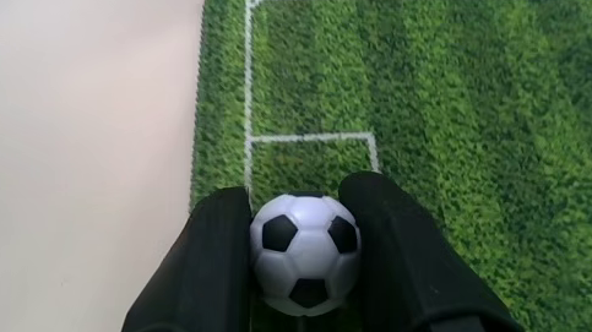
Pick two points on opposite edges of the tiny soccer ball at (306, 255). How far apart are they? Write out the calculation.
True span: about 2.0 cm
Endpoints: (306, 195), (306, 315)
Span in the image = 315 - 195 = 120 px
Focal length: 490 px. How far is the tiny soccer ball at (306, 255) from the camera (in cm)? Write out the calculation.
Depth = focal length * true span / span in the image = 490 * 2.0 / 120 = 8.2 cm
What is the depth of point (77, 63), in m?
0.13
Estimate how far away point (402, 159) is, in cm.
11.3
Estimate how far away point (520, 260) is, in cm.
10.0
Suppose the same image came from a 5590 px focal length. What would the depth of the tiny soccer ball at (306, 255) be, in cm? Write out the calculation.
Depth = focal length * true span / span in the image = 5590 * 2.0 / 120 = 93.2 cm
